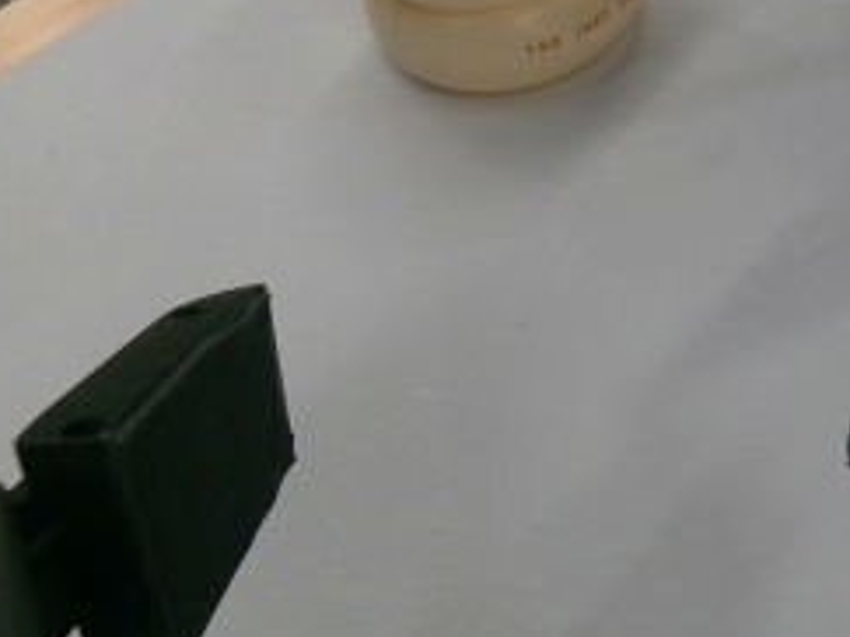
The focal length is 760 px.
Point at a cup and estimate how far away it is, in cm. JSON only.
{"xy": [508, 29], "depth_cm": 24.1}
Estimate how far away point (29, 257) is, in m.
0.266
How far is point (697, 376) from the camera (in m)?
0.203
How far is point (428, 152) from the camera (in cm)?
26.1
